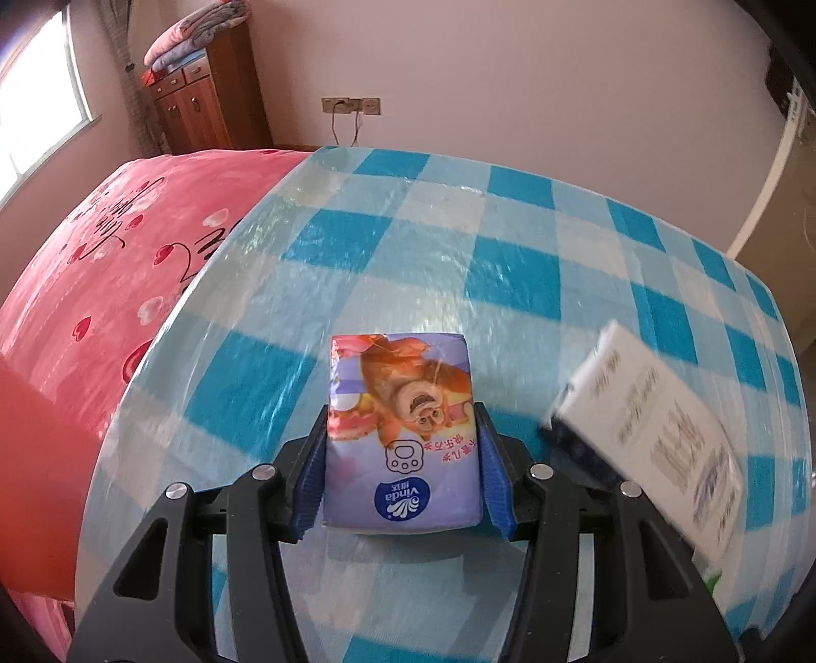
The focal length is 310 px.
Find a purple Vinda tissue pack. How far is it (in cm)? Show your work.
Location: (403, 434)
Edge pixels: (327, 435), (477, 431)
Size in pixels = sqrt((477 - 327)^2 + (435 - 431)^2) = 150 px
True size: about 5.0 cm
Distance = focal length * true size / size in pixels = 310 * 5.0 / 150 = 10.3 cm
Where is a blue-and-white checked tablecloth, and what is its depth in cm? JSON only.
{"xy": [510, 276], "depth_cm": 17.4}
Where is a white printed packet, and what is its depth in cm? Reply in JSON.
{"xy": [658, 439], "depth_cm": 8.8}
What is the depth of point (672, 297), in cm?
16.8
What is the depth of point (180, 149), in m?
1.52
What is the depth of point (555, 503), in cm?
6.1
